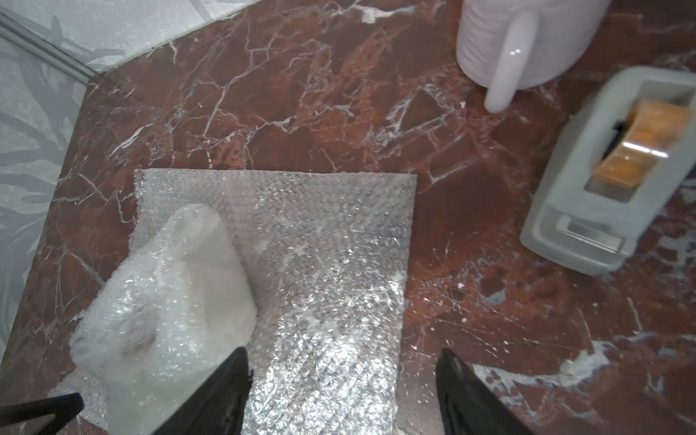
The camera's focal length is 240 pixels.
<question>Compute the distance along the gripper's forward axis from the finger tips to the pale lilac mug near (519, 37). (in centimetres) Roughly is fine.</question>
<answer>12 cm.</answer>
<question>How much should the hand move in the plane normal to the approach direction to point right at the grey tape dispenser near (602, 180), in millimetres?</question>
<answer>164 mm right, 40 mm up.</answer>
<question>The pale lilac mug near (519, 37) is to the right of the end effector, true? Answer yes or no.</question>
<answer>Yes.</answer>
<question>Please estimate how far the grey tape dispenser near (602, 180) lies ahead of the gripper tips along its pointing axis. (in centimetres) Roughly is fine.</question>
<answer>9 cm.</answer>
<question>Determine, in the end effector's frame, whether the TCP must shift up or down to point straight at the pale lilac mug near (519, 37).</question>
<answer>Up.</answer>
